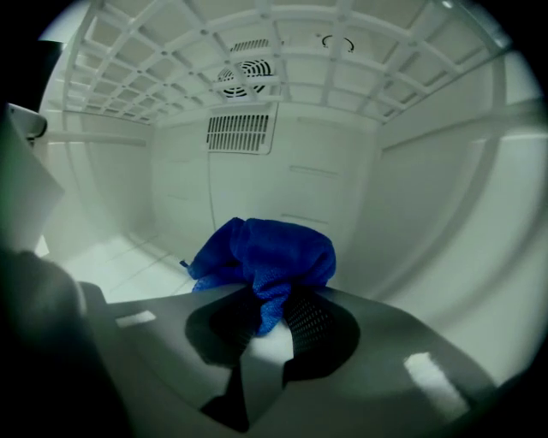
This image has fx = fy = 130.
At what distance from the camera does the point at (282, 226) appear?
(A) 14.8 centimeters (B) 9.4 centimeters (C) 23.2 centimeters

B

At what distance from the camera does the point at (381, 237) appear?
(A) 1.5 centimeters (B) 5.0 centimeters (C) 9.2 centimeters (D) 2.8 centimeters

C

At what distance from the camera does the point at (275, 136) appear?
(A) 29.7 centimeters (B) 14.0 centimeters

B

At what distance from the camera does the point at (372, 263) appear?
(A) 19.8 centimeters (B) 9.5 centimeters (C) 41.0 centimeters

B

At what distance from the camera does the point at (329, 245) appear?
(A) 1.4 centimeters (B) 8.5 centimeters (C) 4.7 centimeters (D) 2.6 centimeters

B

